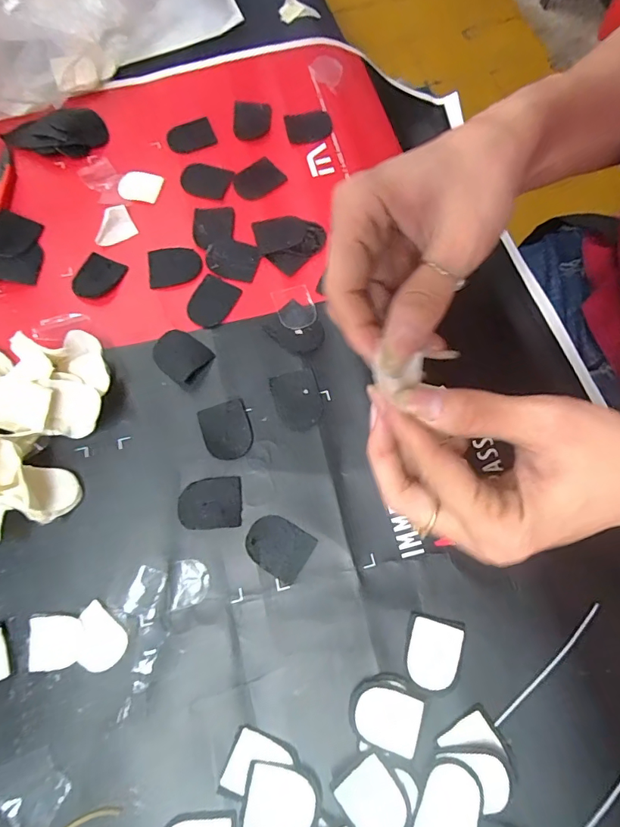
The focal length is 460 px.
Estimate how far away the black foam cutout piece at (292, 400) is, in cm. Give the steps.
Opposite edges: (287, 372), (306, 431)
Actual size ≈ 3.6 cm
Size in the image = √((306 - 287)² + (431 - 372)²) = 62 px
Distance from the camera = focal length × actual size / size in the image = 460 × 3.6 / 62 = 26.7 cm
